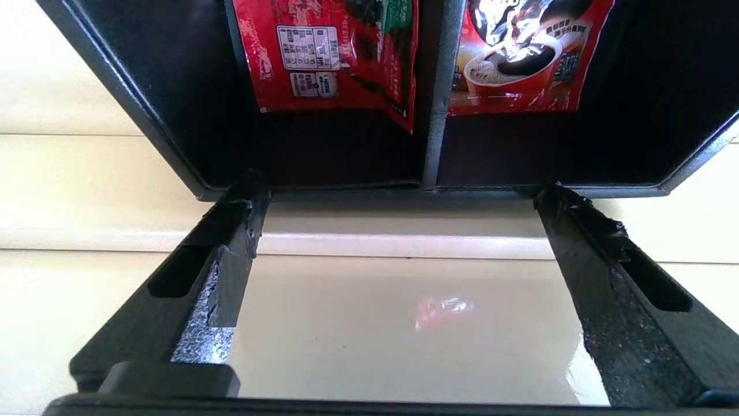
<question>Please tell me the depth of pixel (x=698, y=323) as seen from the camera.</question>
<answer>72 millimeters.</answer>
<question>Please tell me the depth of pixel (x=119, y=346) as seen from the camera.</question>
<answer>64 millimeters.</answer>
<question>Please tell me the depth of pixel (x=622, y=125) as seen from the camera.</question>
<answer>165 millimeters.</answer>
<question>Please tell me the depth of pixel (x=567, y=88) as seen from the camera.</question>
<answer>177 millimeters.</answer>
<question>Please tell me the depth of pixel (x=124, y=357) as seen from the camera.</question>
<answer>62 millimeters.</answer>
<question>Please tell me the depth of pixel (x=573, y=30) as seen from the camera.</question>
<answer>160 millimeters.</answer>
